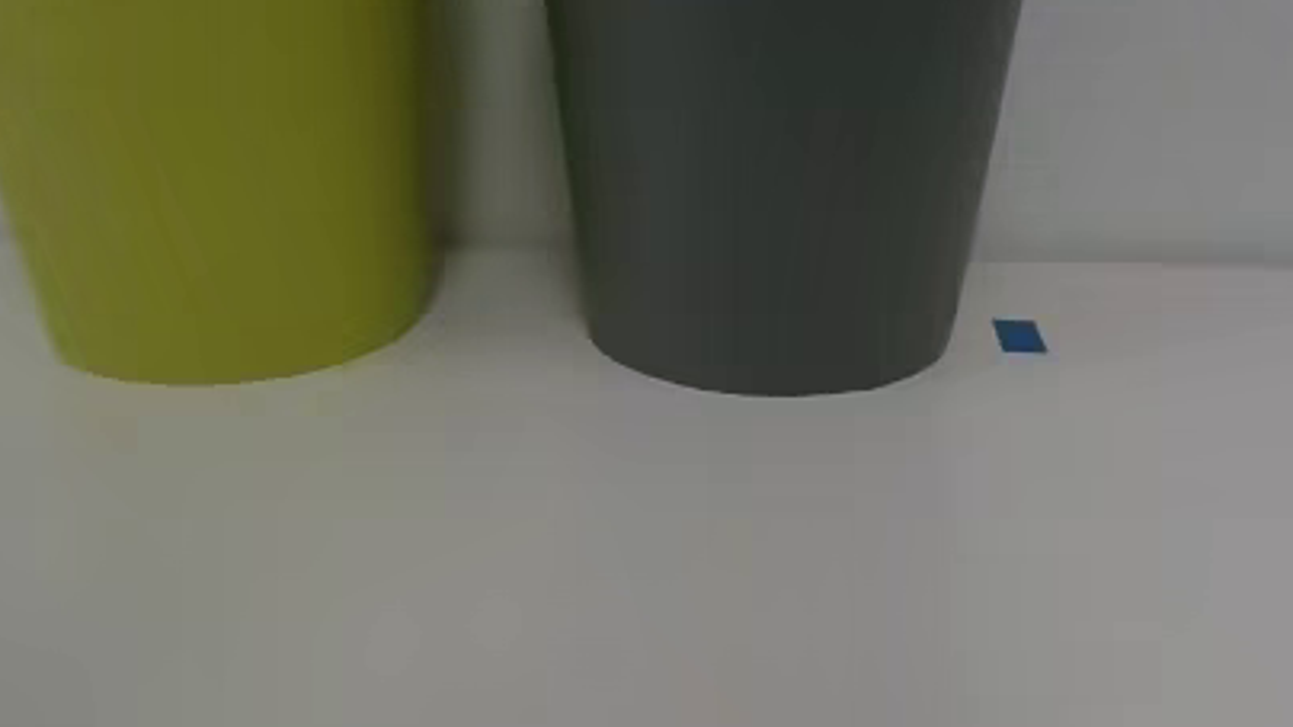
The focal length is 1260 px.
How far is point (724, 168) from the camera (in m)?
0.434
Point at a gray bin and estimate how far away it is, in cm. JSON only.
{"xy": [782, 11], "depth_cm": 40.1}
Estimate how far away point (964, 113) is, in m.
0.445
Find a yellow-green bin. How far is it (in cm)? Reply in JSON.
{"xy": [187, 11], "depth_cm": 41.1}
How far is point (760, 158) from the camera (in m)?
0.430
